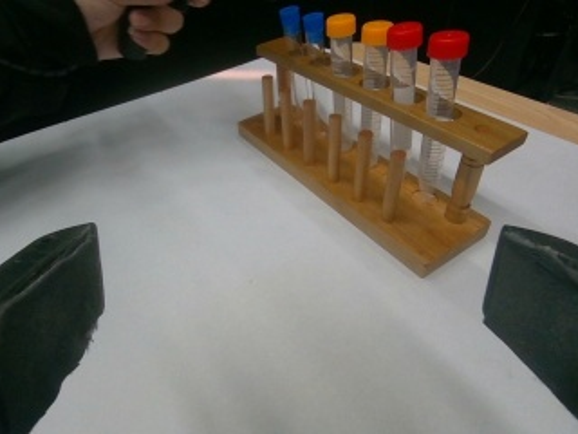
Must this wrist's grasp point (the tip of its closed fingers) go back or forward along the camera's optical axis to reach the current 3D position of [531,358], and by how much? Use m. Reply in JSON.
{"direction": "back", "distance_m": 0.033}

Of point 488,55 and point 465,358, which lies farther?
point 488,55

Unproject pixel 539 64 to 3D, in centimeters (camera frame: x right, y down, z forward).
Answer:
(88.2, -54.3, 147.5)

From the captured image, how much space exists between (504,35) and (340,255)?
142.5 cm

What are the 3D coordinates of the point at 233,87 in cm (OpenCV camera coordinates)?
(-7.2, -16.7, 50.2)

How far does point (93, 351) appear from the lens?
0.23 metres

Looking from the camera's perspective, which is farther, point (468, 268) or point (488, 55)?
point (488, 55)

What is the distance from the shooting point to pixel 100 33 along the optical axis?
12.28 inches

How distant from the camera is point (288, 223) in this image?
312 mm

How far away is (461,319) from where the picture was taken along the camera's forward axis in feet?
0.81

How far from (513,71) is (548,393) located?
151.8 cm

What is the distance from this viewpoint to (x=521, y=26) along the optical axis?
135.6cm

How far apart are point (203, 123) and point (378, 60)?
221mm

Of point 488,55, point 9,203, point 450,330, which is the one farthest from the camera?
point 488,55

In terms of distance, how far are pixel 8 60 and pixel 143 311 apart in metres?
0.22

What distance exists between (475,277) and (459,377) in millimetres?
75

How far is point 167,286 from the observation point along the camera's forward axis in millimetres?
267

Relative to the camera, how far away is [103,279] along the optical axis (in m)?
0.27

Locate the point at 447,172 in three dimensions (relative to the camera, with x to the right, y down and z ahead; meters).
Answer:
(0.136, -0.039, 0.356)

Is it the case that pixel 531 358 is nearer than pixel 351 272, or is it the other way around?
pixel 531 358

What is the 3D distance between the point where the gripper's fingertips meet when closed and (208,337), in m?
0.15

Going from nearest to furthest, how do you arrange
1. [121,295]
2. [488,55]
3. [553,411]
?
[553,411] → [121,295] → [488,55]

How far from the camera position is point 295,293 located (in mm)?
261

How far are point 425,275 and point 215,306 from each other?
140 millimetres

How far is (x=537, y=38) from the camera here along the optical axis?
1.42m

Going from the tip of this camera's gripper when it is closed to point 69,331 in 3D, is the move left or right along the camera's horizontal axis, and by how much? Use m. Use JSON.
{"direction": "left", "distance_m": 0.040}

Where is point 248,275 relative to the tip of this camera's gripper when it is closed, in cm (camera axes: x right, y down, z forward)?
(-2.7, 3.5, 16.1)
